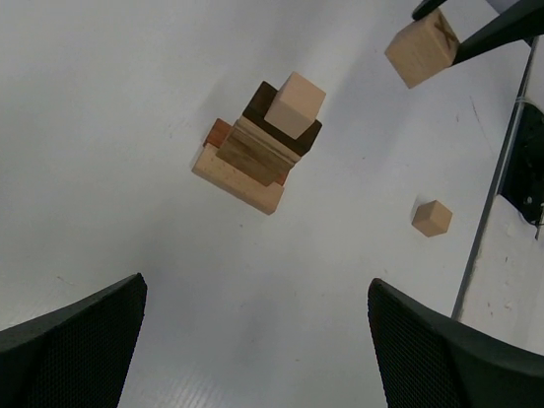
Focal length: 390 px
<question>Compared with the light tan cube at [432, 219], is the light-tan wood block at [423, 49] down or up in the picture?
A: up
B: down</question>
<answer>A</answer>
<question>Would the light tan cube at [432, 219] be too wide for fingers opened to 80 mm?
A: Yes
B: No</question>
<answer>B</answer>
<question>With the light tan cube at [432, 219] as the destination, does the light-tan wood block at [423, 49] travel closer to the camera or farther from the camera?
A: farther
B: closer</question>
<answer>A</answer>
